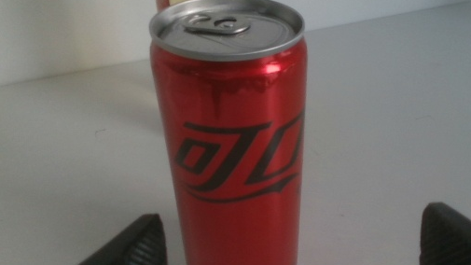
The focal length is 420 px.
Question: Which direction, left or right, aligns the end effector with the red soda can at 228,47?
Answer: left

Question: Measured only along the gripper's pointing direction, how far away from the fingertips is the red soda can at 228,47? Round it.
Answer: 3 cm

